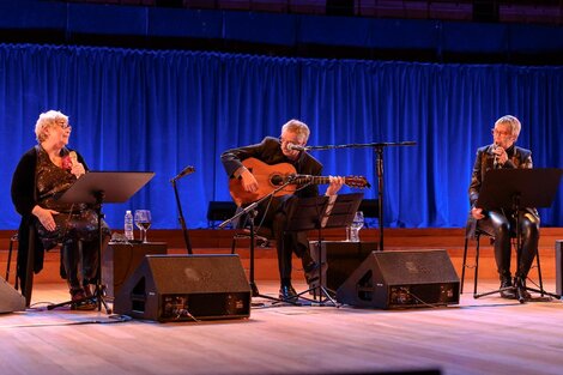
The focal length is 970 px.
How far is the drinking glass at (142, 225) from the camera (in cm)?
693.0
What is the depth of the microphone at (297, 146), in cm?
639.5
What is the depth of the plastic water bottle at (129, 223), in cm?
730.9
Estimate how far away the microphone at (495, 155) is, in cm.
716.8
